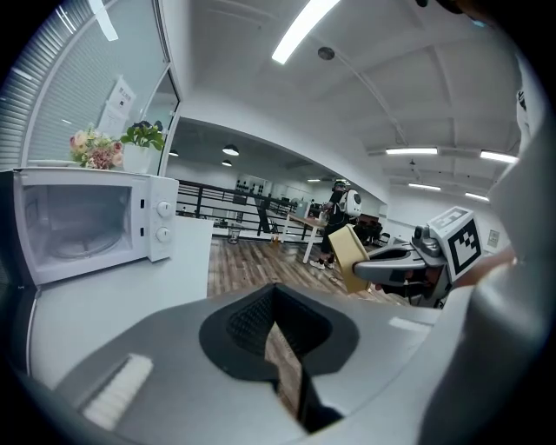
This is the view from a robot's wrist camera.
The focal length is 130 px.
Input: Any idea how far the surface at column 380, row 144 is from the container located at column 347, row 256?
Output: 16.6 ft
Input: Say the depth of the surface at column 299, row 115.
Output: 8.2 ft
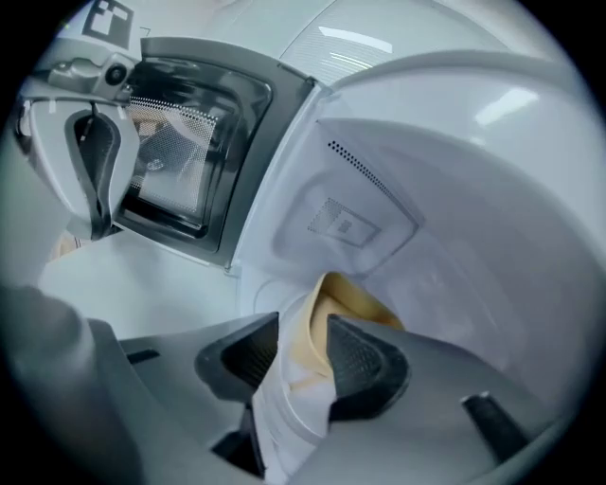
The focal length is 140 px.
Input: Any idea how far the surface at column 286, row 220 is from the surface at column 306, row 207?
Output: 0.1 ft
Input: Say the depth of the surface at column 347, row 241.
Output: 0.8 ft
